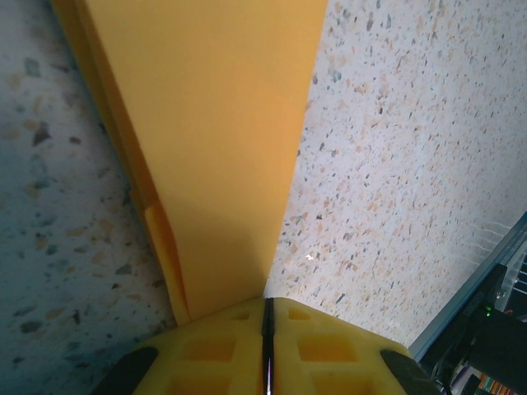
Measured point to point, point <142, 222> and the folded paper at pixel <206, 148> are 1.9 centimetres apart.
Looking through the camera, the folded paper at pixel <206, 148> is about 6.3 centimetres away.
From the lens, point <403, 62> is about 10.5 centimetres away.
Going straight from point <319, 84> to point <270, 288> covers 5.9 centimetres.
